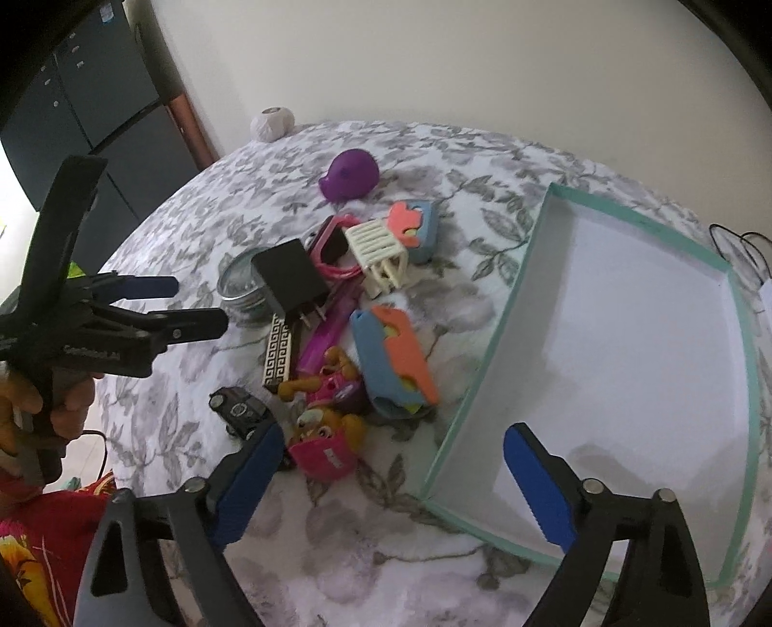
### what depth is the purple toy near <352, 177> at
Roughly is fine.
0.29 m.

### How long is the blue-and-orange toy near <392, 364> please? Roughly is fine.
0.07 m.

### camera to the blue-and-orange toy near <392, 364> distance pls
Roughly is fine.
0.16 m.

